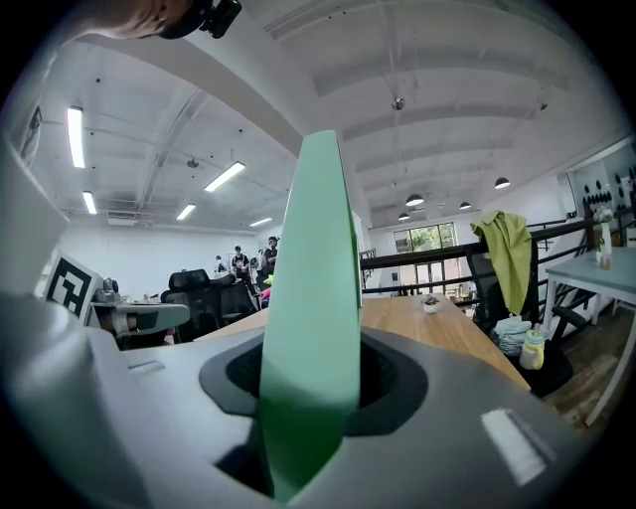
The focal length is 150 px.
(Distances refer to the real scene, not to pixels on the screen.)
The point at (240,308) and the point at (412,240) sit about 23 ft from each other.
The camera sees the point at (240,308) at a depth of 5 ft.
distance from the point at (415,128) to the point at (265,165) is roughly 13 ft
